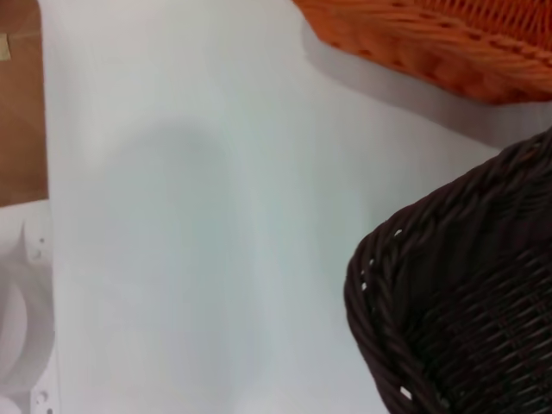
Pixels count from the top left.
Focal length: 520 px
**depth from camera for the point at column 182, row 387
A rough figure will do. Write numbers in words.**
twenty-eight centimetres

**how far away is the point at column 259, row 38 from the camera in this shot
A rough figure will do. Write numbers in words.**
thirty-three centimetres

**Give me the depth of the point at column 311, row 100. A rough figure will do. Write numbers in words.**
thirty-two centimetres

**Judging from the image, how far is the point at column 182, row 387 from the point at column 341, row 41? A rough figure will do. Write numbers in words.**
twenty-two centimetres

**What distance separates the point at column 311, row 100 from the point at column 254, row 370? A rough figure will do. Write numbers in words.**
sixteen centimetres

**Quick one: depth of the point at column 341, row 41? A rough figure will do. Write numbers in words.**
thirty-one centimetres

